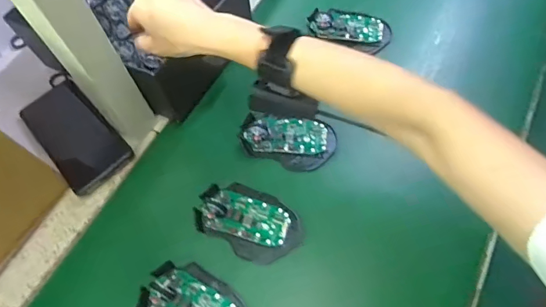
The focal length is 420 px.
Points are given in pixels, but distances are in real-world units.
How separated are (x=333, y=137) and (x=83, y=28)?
29.0cm

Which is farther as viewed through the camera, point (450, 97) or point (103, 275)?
point (103, 275)

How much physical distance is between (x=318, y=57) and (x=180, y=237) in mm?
306

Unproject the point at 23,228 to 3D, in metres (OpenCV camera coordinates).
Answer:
(-0.281, 0.085, 0.487)

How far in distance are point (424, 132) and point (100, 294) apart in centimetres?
42.1

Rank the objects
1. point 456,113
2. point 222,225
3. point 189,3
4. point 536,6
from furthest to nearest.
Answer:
point 536,6
point 222,225
point 189,3
point 456,113

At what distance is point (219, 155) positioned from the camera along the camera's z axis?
0.549 m

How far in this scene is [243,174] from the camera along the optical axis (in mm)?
549

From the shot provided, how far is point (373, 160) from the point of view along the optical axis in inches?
18.61

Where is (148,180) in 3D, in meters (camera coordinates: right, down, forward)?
(-0.158, 0.034, 0.540)

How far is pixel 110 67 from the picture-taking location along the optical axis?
0.418m

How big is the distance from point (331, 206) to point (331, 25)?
25.5 centimetres

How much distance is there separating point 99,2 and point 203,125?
22.1 cm

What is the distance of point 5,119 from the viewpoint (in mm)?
563

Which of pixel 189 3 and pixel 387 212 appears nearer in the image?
pixel 189 3

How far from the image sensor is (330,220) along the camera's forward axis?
0.522m

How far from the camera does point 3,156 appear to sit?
1.505 feet

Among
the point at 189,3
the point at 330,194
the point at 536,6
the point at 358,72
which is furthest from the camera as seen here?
the point at 536,6

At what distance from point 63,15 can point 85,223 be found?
24.4cm

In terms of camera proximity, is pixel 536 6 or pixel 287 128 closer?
pixel 287 128

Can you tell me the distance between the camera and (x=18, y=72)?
0.606 m

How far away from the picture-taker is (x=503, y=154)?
297 millimetres

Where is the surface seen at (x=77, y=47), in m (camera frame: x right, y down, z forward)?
(-0.172, -0.093, 0.373)
